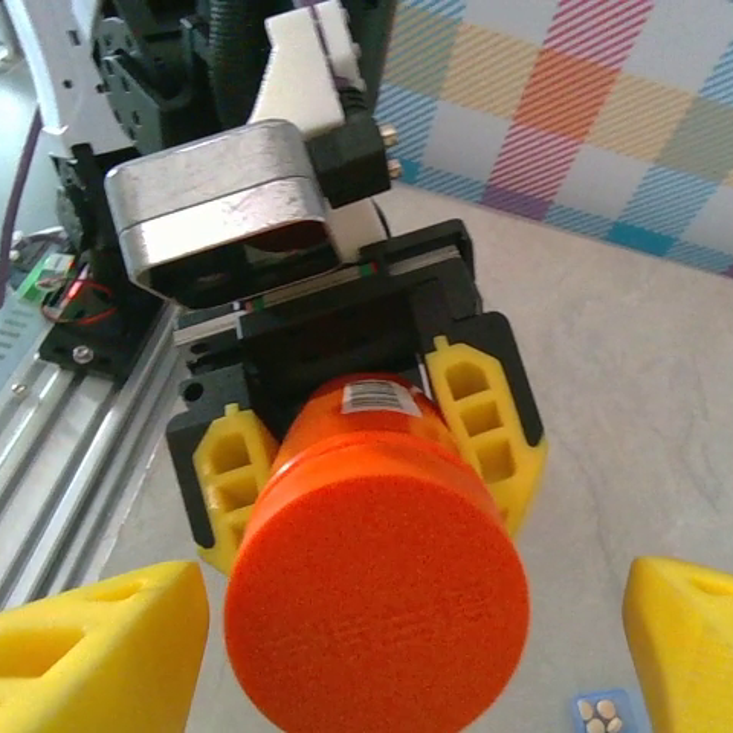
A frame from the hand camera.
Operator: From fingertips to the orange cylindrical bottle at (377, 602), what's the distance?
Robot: 6 millimeters.
